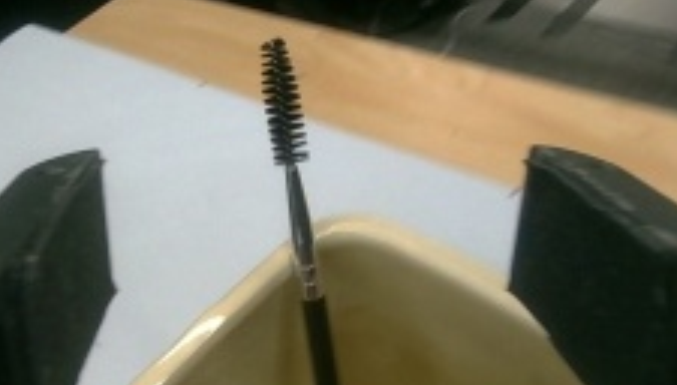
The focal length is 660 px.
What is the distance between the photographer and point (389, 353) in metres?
0.177

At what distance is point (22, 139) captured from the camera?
38.4 centimetres

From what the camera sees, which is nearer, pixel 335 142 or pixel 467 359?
pixel 467 359

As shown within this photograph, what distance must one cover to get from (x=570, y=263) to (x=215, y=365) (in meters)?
0.079

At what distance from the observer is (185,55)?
0.463 m

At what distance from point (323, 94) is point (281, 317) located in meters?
0.272

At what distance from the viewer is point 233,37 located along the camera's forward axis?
472 mm

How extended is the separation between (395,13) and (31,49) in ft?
4.147

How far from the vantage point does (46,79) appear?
1.403ft

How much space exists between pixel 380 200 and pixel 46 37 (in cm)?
30.6

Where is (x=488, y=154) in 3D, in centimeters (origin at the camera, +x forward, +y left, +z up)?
(35.2, -7.7, 1.9)

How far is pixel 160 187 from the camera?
1.104ft

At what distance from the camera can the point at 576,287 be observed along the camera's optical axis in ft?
0.303

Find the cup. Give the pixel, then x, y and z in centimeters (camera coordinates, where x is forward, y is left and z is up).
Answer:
(233, 350), at (14.2, 2.4, -3.5)

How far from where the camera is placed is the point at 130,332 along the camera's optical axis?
274 millimetres

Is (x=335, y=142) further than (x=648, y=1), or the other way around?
(x=648, y=1)

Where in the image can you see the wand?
(281, 103)

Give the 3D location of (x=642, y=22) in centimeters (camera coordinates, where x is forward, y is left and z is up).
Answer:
(151.9, -65.7, 37.1)
